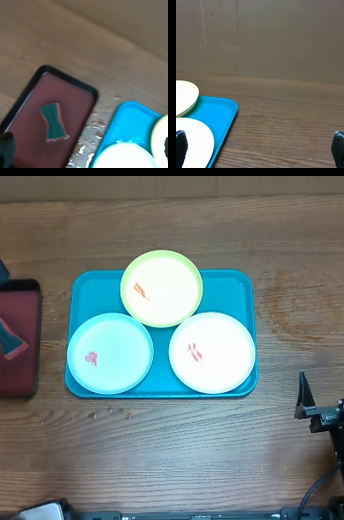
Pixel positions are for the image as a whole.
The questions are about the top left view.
I want to know how far the surface at <5, 86> is from the turquoise tray at <129, 118>. I need it in centimeters. 36.7 centimetres
I want to know how far the surface at <9, 23> is from the surface at <140, 91>. I need it in centimeters. 48.0 centimetres
I want to know how far the surface at <17, 23> is from the surface at <30, 77>. I need it in centimeters. 20.2 centimetres
I want to know how far the surface at <135, 17> is from the surface at <136, 144>. I need it in centimeters. 38.0 centimetres
